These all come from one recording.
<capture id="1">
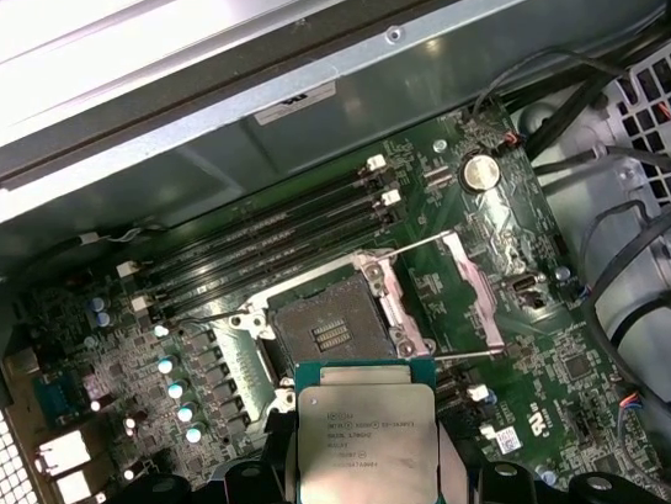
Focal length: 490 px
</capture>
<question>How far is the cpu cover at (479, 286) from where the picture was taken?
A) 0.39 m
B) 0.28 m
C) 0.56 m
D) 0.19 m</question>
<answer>B) 0.28 m</answer>
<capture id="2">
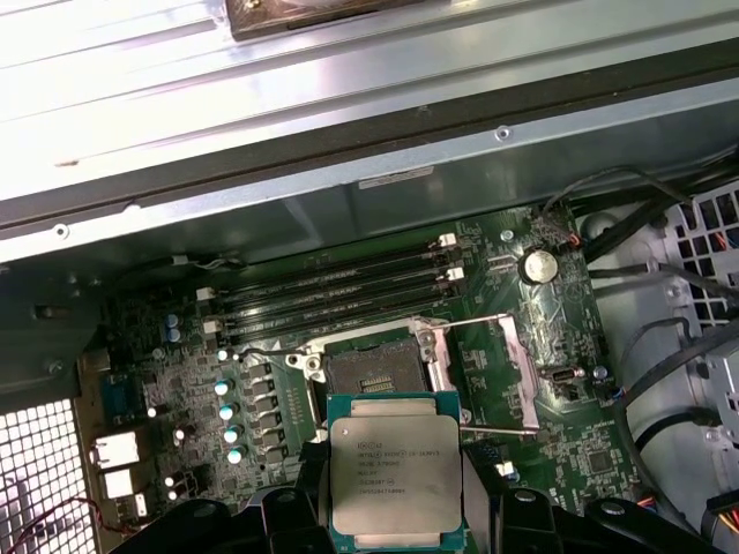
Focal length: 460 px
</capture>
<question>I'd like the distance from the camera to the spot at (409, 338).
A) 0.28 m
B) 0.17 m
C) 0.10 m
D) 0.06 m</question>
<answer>A) 0.28 m</answer>
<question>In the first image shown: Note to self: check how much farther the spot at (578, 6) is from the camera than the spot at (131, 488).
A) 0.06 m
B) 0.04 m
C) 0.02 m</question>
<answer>A) 0.06 m</answer>
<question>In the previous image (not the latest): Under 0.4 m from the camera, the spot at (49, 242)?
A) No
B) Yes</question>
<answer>B) Yes</answer>
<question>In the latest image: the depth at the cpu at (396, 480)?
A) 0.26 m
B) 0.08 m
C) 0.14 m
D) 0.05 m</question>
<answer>C) 0.14 m</answer>
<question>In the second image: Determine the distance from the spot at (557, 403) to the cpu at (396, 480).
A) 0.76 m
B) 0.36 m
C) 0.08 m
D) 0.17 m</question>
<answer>D) 0.17 m</answer>
